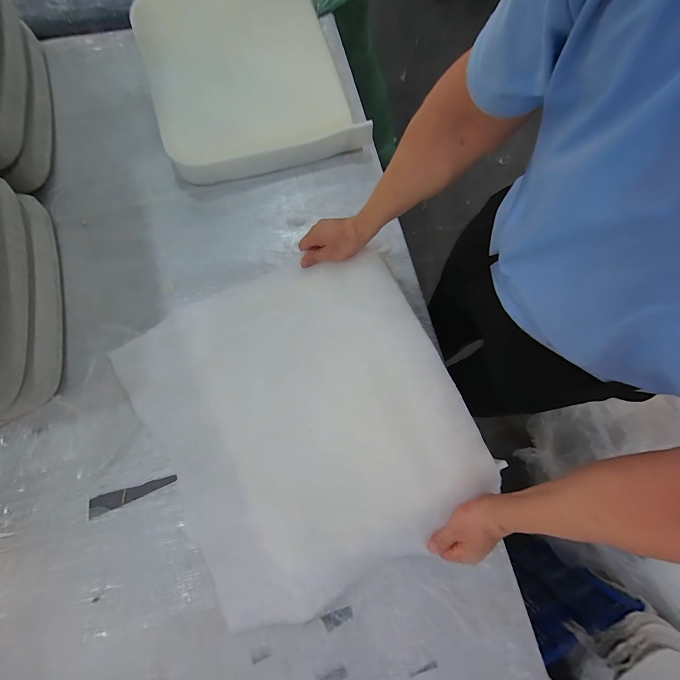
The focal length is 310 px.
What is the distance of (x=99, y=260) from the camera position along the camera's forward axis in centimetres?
64.2

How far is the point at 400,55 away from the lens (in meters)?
1.538

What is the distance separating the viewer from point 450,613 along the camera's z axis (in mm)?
518

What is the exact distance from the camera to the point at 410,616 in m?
0.514

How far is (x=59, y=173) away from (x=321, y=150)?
1.863ft

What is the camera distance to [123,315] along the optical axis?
24.26 inches

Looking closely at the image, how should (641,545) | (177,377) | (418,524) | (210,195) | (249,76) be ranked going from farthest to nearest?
(249,76), (210,195), (177,377), (418,524), (641,545)

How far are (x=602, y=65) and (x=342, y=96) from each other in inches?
35.29

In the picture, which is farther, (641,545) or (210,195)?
(210,195)

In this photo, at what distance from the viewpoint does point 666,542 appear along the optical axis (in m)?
0.283

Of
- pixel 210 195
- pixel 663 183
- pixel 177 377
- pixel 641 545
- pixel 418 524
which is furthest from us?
pixel 210 195

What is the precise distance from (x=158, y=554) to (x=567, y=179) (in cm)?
75.4

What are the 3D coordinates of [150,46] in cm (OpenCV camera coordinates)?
(-41.7, -64.6, 67.4)

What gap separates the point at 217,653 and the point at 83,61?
126.4 centimetres

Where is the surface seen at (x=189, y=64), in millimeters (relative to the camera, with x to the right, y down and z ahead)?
(-346, -632, 704)

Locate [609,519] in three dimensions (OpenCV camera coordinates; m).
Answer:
(0.279, 0.186, 0.318)

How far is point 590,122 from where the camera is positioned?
20.9cm

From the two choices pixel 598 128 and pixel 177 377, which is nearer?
pixel 598 128

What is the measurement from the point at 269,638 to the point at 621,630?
0.824 m

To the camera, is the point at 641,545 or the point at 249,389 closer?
the point at 641,545

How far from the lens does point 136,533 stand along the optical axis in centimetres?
53.5

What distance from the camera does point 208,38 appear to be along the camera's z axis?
0.692m

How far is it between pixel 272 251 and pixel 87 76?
61.4cm
